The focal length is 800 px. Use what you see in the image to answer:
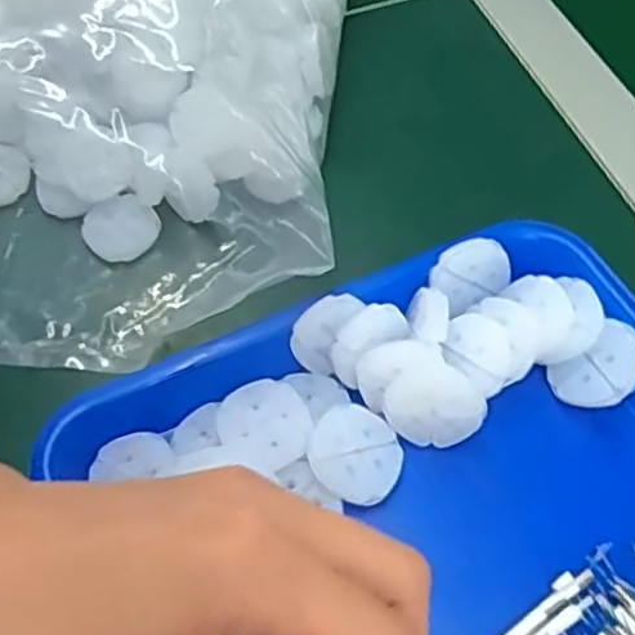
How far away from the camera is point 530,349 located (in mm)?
325

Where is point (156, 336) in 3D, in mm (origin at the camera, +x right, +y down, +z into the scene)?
(-72, 8, 352)

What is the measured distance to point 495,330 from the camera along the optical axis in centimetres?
32.7

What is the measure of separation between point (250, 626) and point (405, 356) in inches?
5.72

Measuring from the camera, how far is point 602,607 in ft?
0.959

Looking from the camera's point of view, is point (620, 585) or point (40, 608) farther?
point (620, 585)

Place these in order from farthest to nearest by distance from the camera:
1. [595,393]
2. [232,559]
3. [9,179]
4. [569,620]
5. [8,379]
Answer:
[9,179] > [8,379] > [595,393] > [569,620] > [232,559]

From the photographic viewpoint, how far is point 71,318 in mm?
362

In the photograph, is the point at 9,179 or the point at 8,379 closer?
the point at 8,379

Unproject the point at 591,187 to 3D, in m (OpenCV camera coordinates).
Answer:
(0.143, -0.069, 0.432)

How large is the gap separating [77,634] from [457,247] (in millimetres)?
214

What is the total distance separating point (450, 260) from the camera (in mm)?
336

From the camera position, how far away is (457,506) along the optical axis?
0.350m

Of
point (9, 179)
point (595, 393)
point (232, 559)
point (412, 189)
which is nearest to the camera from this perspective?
point (232, 559)

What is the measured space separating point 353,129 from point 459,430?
0.181 m

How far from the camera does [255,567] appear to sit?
18.7cm

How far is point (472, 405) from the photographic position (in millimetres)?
308

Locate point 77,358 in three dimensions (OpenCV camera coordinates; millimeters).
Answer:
(-108, 18, 350)

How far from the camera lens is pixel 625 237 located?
0.425 metres

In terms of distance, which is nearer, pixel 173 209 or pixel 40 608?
pixel 40 608

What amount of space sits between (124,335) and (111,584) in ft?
0.588

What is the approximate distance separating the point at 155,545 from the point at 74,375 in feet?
0.574

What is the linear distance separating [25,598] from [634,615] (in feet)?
0.676
